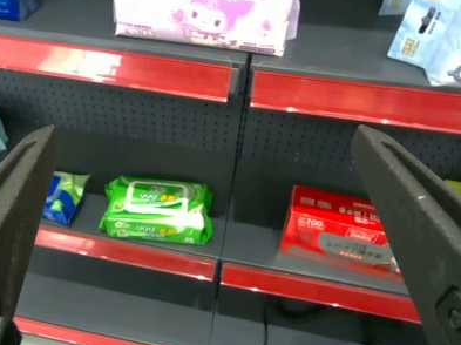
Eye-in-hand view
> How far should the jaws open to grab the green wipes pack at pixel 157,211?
~10.8 cm.
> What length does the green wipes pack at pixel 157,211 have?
~17.3 cm.
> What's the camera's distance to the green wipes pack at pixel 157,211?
~67.0 cm.
